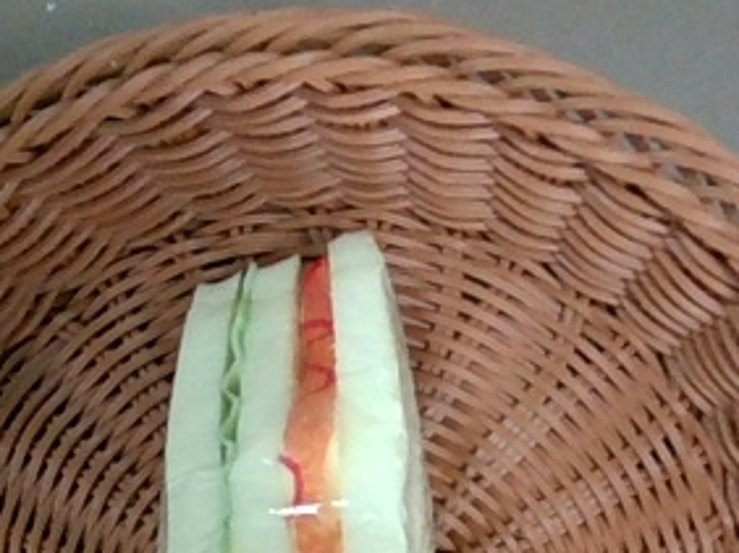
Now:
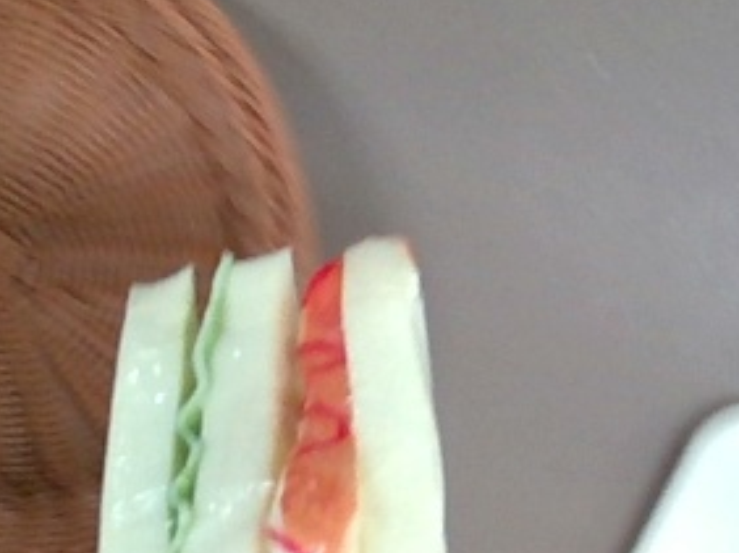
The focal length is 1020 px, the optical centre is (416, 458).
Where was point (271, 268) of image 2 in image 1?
moved
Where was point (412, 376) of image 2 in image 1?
moved
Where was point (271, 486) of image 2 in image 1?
moved
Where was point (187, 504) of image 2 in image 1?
moved
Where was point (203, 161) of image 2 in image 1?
out of view
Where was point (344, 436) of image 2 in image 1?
moved
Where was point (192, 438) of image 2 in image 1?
moved
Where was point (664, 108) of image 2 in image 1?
out of view
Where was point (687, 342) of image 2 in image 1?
out of view
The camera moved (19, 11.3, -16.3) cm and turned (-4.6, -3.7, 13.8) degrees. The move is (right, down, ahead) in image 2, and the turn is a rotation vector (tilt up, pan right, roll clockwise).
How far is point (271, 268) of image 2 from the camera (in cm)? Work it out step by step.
Match in image 1: it moved, so can't triangulate
Estimated depth ~ 15.8 cm
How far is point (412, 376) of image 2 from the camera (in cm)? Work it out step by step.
Match in image 1: it moved, so can't triangulate
Estimated depth ~ 14.2 cm
